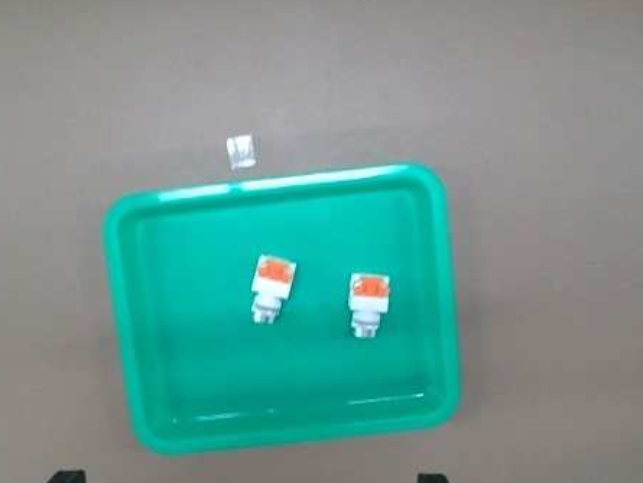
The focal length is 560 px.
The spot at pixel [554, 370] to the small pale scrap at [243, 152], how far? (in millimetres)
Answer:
approx 404 millimetres
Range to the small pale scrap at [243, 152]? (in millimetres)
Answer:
574 millimetres.
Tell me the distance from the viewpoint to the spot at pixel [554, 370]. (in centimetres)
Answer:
Around 60.9 centimetres.
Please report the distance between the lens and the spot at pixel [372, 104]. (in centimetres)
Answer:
I'd estimate 57.2 centimetres.
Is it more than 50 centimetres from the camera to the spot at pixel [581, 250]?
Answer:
yes
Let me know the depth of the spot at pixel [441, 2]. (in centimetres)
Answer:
Around 56.7 centimetres.
